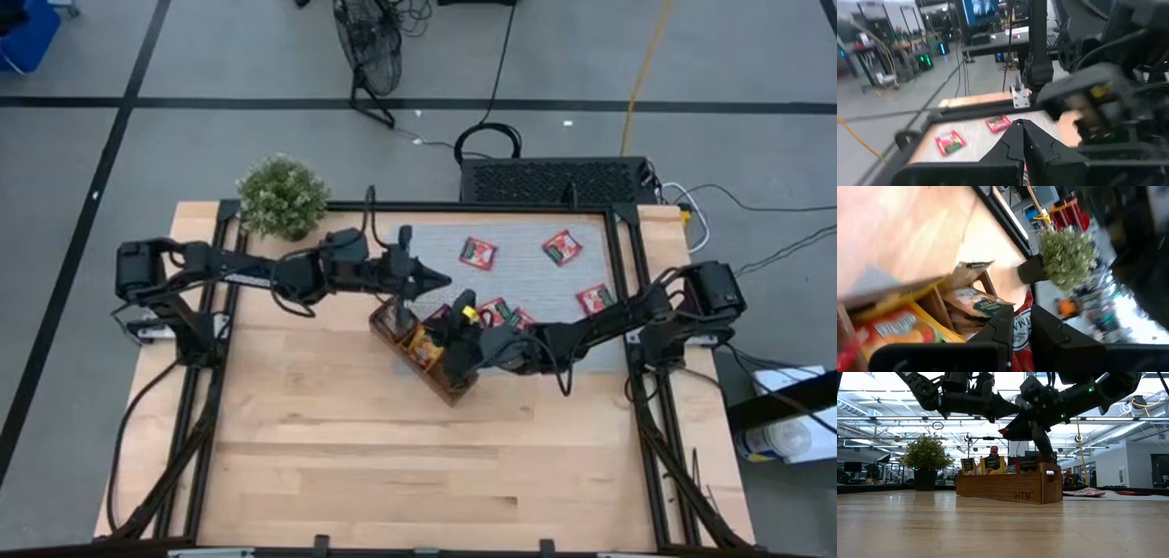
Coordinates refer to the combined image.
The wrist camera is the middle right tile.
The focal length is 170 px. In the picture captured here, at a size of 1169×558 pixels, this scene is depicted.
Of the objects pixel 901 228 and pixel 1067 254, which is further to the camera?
pixel 1067 254

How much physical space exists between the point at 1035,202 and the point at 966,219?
180.9cm

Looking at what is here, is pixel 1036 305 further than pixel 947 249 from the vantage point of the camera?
No

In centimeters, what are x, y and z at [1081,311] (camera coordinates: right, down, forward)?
(170.0, 68.6, 368.2)

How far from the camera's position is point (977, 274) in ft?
0.690

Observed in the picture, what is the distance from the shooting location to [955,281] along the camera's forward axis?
7.98 inches

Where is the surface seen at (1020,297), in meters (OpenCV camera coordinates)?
(0.046, 0.048, 0.470)

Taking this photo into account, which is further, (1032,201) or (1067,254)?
(1032,201)

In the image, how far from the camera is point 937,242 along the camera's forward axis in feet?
0.886

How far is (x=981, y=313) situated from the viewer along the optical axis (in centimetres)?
17.2

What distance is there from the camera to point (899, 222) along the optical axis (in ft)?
0.726

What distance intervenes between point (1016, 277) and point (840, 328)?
16.43 inches

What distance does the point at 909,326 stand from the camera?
134mm

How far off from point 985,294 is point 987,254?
0.199 metres

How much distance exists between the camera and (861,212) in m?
0.185

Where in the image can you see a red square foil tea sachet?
(1022, 328)

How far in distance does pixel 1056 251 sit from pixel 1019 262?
16.6 cm

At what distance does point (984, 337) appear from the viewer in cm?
6.2
